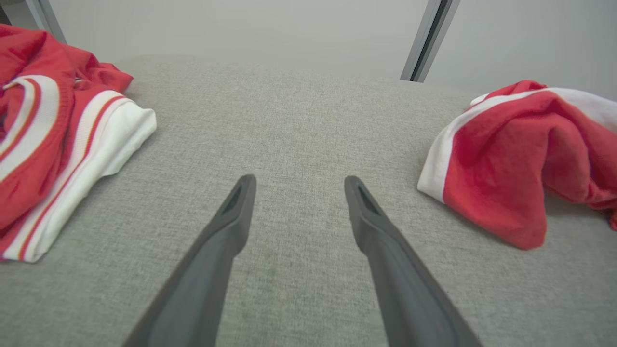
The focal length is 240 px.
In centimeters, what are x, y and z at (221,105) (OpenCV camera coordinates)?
(-9.0, -6.4, 24.5)

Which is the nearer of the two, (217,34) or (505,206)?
(505,206)

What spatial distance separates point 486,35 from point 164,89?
2.370ft

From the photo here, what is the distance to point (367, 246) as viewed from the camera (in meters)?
0.077

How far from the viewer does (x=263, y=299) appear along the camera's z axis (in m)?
0.119

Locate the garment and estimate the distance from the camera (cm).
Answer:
(505, 144), 13.7 cm

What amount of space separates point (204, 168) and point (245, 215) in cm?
10.5

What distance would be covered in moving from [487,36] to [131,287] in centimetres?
80.6

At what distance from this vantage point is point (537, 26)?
21.30 inches

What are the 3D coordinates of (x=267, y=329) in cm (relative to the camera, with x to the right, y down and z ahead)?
(-1.9, 7.7, 11.0)

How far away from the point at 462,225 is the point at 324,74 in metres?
0.263

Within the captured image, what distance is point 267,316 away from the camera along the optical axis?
0.114 metres

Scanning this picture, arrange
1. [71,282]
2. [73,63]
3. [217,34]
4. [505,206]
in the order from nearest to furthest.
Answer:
1. [71,282]
2. [505,206]
3. [73,63]
4. [217,34]

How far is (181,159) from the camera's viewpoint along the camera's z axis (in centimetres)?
18.2

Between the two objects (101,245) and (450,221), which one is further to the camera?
(450,221)

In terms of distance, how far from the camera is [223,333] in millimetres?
108

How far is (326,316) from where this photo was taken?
0.381 feet

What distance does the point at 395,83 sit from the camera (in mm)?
325
